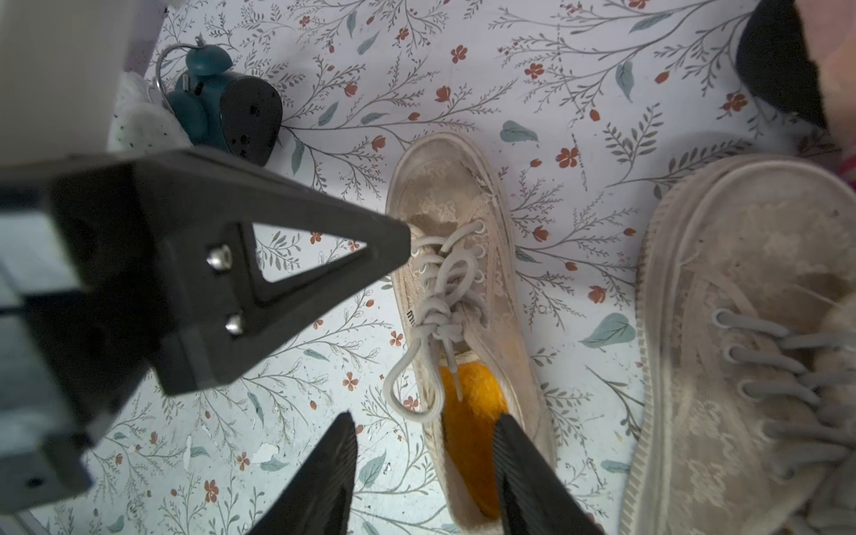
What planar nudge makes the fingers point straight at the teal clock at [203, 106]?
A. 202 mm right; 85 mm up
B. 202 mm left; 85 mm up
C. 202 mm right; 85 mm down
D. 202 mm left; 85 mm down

B

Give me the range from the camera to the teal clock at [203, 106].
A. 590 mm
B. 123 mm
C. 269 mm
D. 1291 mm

C

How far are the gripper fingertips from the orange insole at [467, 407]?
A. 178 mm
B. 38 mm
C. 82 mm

C

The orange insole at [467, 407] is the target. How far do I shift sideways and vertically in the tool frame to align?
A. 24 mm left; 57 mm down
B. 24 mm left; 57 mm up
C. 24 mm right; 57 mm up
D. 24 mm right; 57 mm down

D

